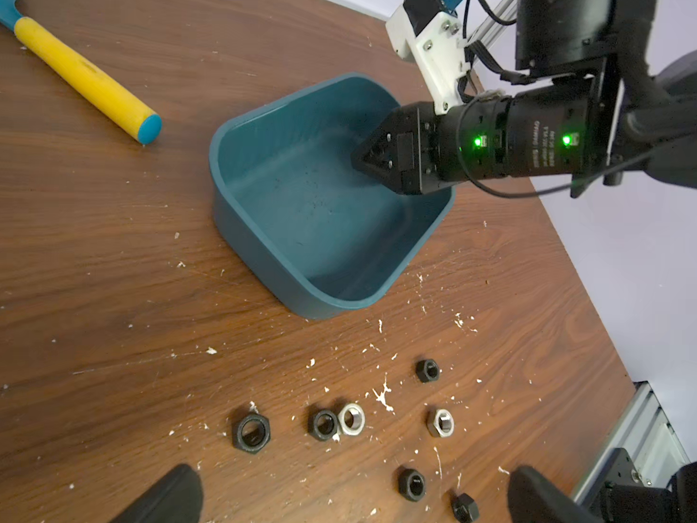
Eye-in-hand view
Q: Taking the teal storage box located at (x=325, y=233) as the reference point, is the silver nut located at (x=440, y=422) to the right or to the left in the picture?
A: right
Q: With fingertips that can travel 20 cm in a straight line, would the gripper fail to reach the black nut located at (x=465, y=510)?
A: yes
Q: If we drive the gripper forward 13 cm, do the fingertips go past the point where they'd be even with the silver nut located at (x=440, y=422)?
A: no
